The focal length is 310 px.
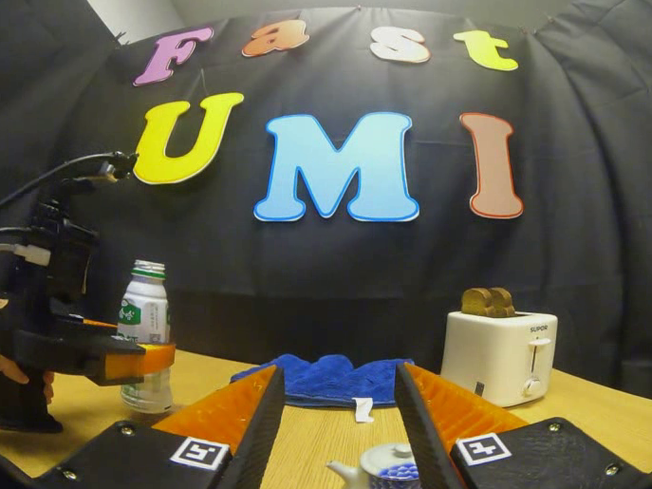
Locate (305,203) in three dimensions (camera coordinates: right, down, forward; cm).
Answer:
(-5.0, -11.1, 72.4)

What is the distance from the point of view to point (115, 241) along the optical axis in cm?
67.4

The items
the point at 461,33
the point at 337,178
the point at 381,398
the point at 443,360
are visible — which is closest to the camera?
the point at 381,398

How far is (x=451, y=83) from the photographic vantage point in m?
0.814

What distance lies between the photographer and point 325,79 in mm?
837

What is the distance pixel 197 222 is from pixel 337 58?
77.9 centimetres

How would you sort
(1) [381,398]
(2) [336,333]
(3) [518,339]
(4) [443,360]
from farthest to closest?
(2) [336,333], (4) [443,360], (1) [381,398], (3) [518,339]

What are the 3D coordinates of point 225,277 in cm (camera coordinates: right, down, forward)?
(-24.3, 9.2, 70.1)

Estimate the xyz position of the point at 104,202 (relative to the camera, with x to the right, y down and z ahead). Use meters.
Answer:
(-0.618, -0.129, 0.673)

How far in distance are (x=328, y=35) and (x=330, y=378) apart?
4.132 ft

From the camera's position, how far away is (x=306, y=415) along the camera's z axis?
0.385m

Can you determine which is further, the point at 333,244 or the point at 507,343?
the point at 333,244

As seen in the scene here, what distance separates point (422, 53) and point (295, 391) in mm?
1235

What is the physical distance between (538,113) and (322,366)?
1101mm

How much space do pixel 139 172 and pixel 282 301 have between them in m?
0.565

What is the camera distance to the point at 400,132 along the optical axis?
75.7cm

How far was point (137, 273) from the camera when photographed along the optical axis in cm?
29.2

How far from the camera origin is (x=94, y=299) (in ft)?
2.094

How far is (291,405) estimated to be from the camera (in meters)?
0.417

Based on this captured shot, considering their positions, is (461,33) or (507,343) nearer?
(507,343)

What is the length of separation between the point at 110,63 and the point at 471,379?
150.3cm

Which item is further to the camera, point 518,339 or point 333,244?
point 333,244

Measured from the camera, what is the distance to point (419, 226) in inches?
27.37
